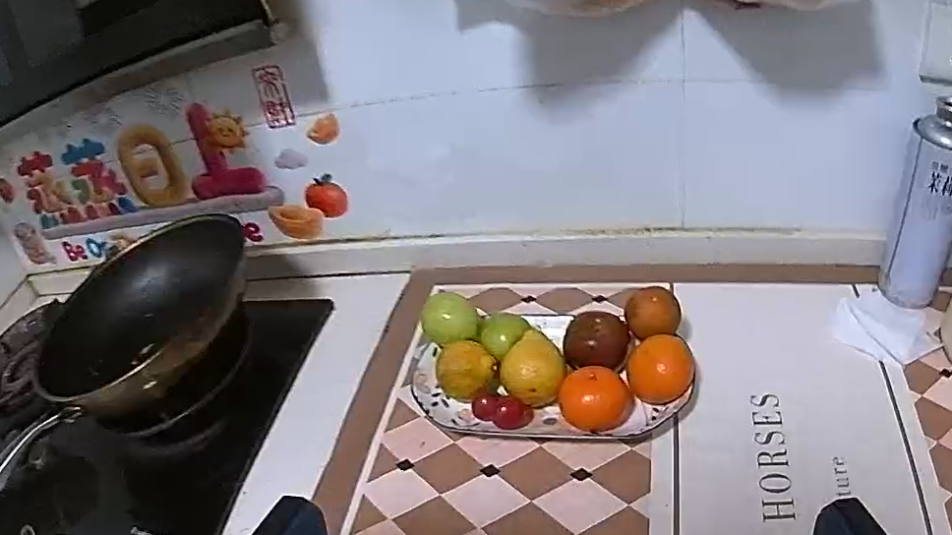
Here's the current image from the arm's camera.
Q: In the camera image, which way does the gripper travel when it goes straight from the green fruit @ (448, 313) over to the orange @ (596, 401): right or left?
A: Right.
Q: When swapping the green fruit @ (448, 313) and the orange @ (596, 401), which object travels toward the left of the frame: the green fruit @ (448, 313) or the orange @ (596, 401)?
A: The orange.
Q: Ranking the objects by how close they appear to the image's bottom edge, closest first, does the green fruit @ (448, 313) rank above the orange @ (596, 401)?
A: No.
